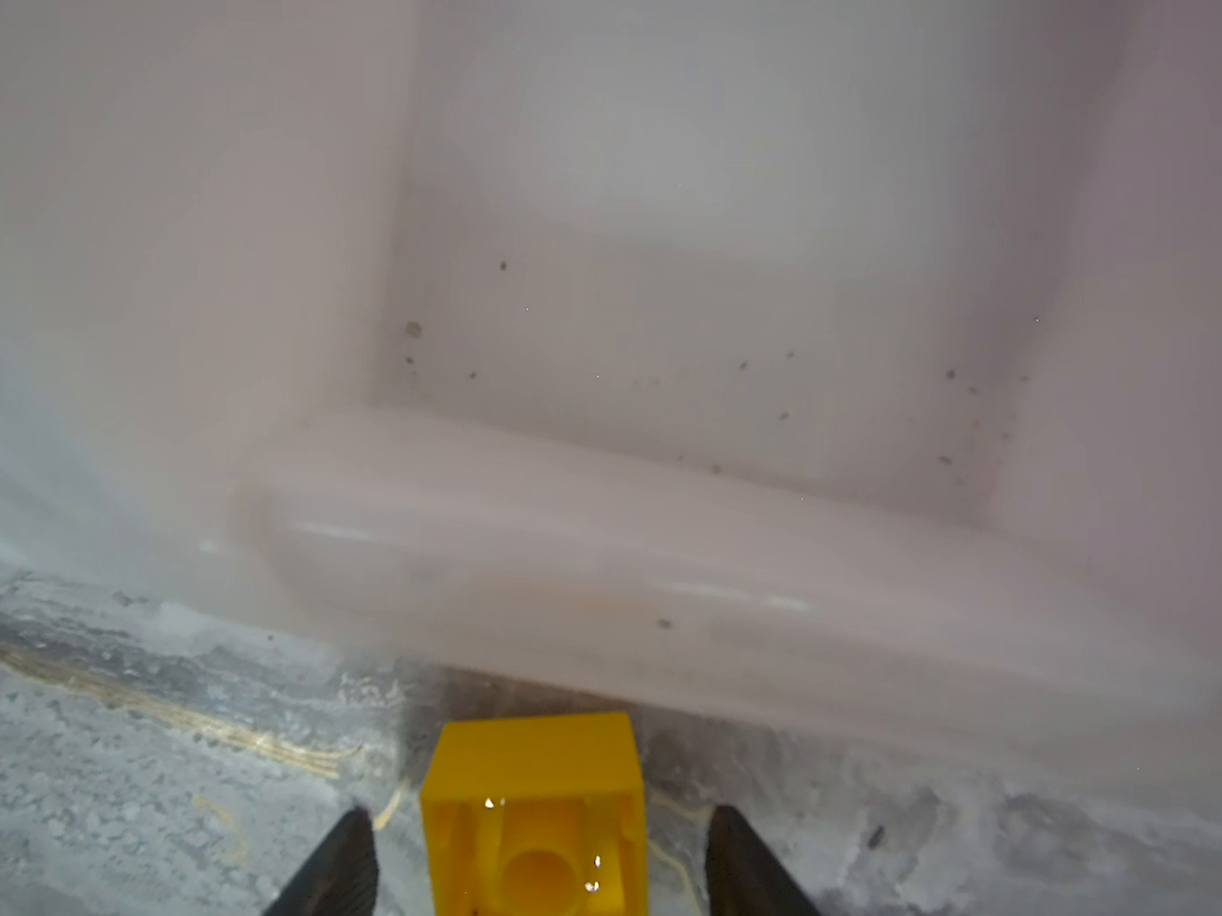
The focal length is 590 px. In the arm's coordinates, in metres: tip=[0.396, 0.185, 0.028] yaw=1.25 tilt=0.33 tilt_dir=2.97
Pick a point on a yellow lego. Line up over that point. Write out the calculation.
Yellow lego: at (537, 901)
Where the gripper would land: (530, 843)
Error right in the image ≈ 0.001 m
Error up in the image ≈ -0.003 m
Image right, in the arm's axes = (cos(yaw), sin(yaw)) = (cos(1.25), sin(1.25)) = (0.315, 0.949)
Image up, in the arm's axes = (-sin(yaw), cos(yaw)) = (-0.949, 0.315)
Move = error right × image right + error up × image up = 0.001 × (0.315, 0.949) + (-0.003) × (-0.949, 0.315) = (0.003, 0.000) m
Target = tip + move = (0.396, 0.185) + (0.003, 0.000) = (0.399, 0.185) m
Distance to move = √(0.003² + 0.000²) = 0.003 m
Lined up already (within 0.02 m)? 0.003 < 0.02, so yes
